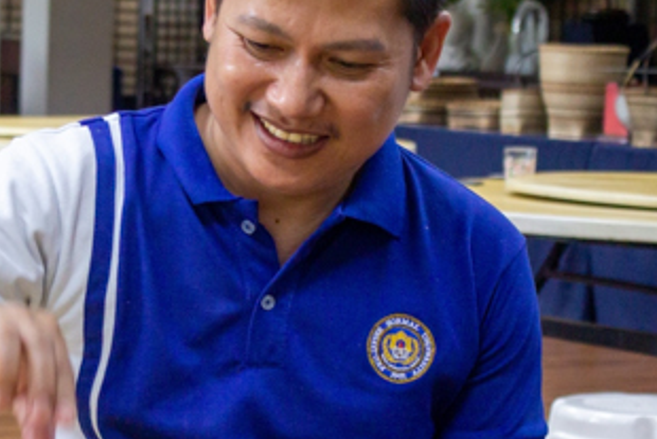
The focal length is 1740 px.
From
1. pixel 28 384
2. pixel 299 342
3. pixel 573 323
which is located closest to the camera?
pixel 28 384

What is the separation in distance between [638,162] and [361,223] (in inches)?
190

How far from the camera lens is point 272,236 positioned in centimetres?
146

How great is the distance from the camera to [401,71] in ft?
4.67

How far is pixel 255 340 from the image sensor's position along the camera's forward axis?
1.39m

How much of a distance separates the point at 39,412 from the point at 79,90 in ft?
42.4

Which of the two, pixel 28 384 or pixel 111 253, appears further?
pixel 111 253

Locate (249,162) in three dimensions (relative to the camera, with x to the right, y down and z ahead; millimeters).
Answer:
(-66, -47, 1437)

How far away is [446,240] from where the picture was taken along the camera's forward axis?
4.86 ft

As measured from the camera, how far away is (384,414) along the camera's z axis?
1395mm

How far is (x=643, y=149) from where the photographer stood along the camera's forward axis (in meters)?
6.11

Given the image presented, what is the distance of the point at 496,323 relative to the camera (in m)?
1.47

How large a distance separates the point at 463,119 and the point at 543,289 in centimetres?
125

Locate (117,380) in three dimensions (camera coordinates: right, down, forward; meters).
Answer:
(-0.17, 0.13, 1.40)

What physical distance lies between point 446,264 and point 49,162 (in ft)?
1.12

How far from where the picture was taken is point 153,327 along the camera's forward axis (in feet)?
4.61

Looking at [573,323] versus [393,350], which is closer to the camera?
[393,350]

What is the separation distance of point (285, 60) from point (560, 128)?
217 inches

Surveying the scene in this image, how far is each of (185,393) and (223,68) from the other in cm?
27

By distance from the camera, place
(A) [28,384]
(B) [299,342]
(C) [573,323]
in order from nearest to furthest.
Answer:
(A) [28,384] → (B) [299,342] → (C) [573,323]

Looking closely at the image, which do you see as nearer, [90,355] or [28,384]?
[28,384]

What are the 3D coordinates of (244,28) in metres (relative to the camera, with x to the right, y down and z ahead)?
(-0.07, -0.15, 1.39)

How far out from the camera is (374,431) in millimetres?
1395
